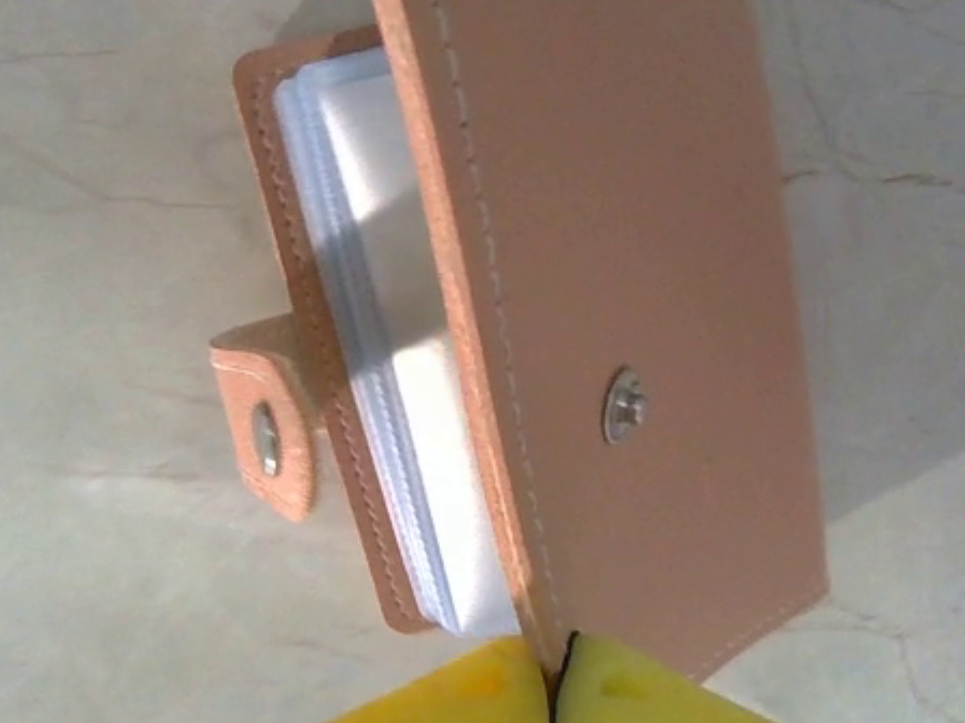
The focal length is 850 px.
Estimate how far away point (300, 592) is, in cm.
15.7
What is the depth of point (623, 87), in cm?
9.7
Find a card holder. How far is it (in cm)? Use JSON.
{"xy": [569, 59], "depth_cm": 8.9}
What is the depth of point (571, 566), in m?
0.094
